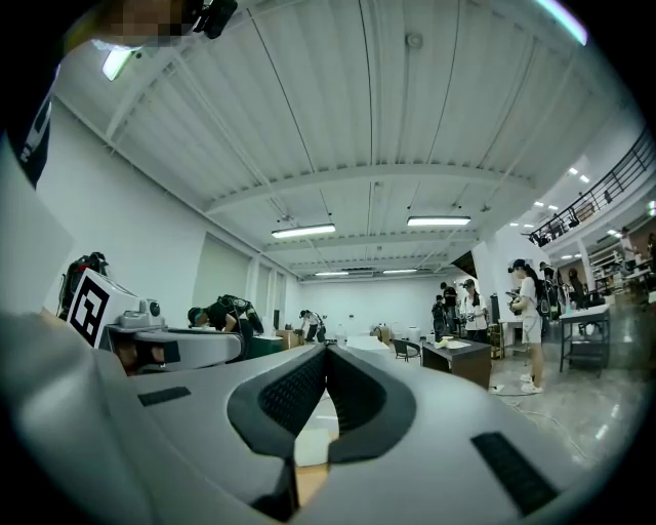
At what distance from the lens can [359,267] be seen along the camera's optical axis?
458.6 cm

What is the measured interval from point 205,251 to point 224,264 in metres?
0.554

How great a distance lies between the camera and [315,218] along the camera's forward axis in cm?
279.3

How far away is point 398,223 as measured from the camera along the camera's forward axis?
286.2 cm

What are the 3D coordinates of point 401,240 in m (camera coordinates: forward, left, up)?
(3.228, -1.618, 0.572)

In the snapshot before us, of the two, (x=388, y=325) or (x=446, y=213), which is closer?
(x=446, y=213)

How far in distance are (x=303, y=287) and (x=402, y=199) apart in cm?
408.1

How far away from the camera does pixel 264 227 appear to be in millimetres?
2948

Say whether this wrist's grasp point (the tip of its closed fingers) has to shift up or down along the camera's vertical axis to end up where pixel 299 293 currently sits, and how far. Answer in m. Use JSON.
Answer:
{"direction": "down", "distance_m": 0.905}

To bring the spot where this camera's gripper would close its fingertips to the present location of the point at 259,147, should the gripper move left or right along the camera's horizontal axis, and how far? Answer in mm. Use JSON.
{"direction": "left", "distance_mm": 760}

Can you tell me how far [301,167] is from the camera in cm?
170.5

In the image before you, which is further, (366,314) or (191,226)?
(366,314)

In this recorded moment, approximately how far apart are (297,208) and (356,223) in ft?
3.781

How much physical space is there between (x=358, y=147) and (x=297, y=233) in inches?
64.17

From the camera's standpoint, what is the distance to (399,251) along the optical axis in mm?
4102

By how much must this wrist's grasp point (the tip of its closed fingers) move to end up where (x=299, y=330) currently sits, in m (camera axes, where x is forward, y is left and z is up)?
(4.374, 0.881, -1.931)

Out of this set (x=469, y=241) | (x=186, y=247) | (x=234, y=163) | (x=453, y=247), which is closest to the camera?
(x=234, y=163)

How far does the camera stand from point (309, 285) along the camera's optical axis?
5.204m

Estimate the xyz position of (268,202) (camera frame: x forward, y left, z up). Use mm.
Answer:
(2260, 968, 1013)

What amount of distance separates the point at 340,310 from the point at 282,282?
211.5cm

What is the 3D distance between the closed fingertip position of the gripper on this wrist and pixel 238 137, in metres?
2.050

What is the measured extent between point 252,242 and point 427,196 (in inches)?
140.30

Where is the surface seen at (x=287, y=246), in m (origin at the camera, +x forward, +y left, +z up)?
(3.661, 1.005, 0.473)

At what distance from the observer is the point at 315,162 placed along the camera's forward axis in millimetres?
1641

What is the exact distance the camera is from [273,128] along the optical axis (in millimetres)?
1194

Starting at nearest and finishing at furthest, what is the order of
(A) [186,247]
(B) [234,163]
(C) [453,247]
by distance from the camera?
(B) [234,163] → (A) [186,247] → (C) [453,247]
